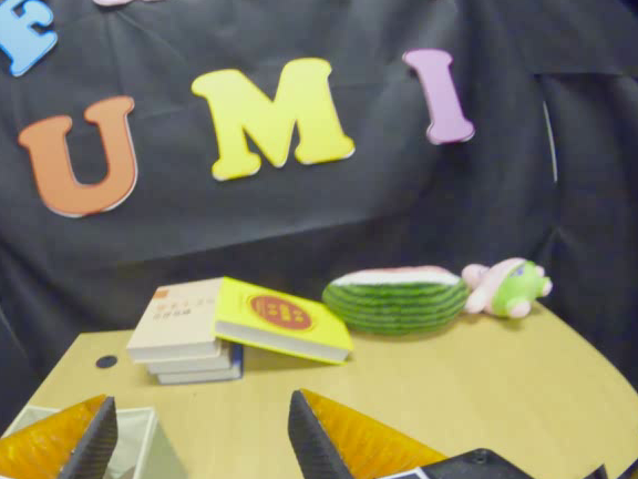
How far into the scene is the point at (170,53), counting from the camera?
around 71.2 centimetres
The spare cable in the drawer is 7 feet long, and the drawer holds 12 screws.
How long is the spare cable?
7 feet
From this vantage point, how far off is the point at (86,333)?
around 86.6 centimetres
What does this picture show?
A gripper's orange-tipped fingers are in front of a light wooden table holding stacked books, a watermelon-like plush and a pink and green toy, with colorful letters on a black cloth behind.
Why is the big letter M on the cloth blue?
The letter M is actually yellow, not blue.
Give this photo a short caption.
Tabletop with books and soft toys
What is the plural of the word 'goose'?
Geese
